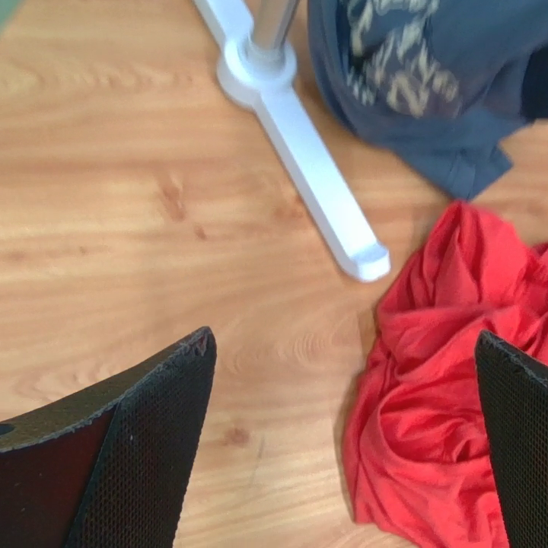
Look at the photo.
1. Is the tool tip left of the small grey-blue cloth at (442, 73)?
yes
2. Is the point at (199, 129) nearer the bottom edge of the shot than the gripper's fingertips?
no
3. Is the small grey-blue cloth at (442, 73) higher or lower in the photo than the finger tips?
higher
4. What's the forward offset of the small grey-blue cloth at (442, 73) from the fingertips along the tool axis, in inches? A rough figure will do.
6 inches
